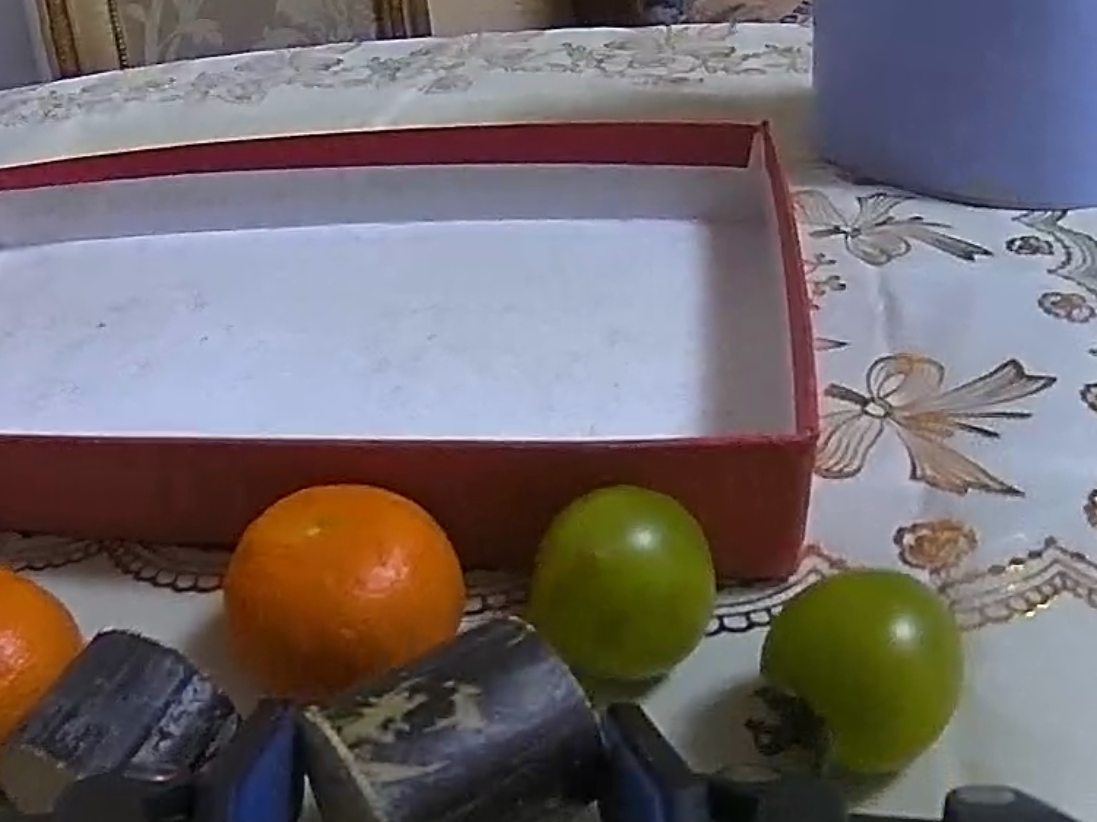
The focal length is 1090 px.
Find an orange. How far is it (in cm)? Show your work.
Pixel: (343, 584)
Endpoints: (228, 631), (446, 536)
Span in the image = √((446 − 228)² + (631 − 536)²) = 238 px
Actual span ≈ 4.2 cm
Depth = focal length × actual span / span in the image = 1090 × 4.2 / 238 = 19.2 cm
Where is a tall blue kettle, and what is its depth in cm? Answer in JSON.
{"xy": [1001, 18], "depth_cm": 33.3}
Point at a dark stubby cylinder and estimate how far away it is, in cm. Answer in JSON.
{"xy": [457, 757], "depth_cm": 12.6}
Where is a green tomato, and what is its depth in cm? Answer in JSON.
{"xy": [871, 651], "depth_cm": 15.4}
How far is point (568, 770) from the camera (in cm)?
13.1
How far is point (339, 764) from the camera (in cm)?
12.6
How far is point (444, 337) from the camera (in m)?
0.307
